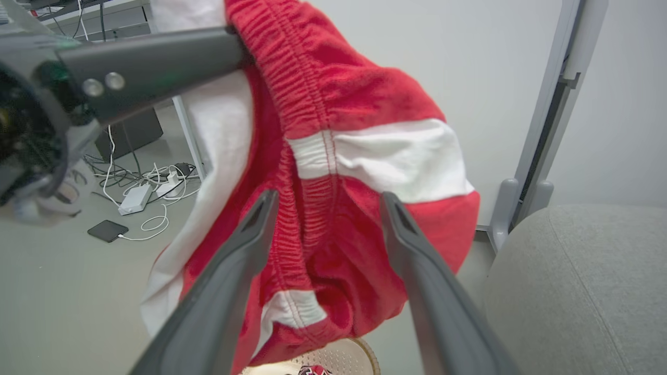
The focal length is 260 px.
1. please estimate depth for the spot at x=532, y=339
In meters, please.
0.298 meters.
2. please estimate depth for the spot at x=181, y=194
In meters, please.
1.182 meters.
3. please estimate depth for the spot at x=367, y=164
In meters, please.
0.105 meters.
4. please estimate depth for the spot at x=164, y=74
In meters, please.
0.077 meters.
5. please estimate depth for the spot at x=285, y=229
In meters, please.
0.119 meters.
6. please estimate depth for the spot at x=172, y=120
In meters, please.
2.396 meters.
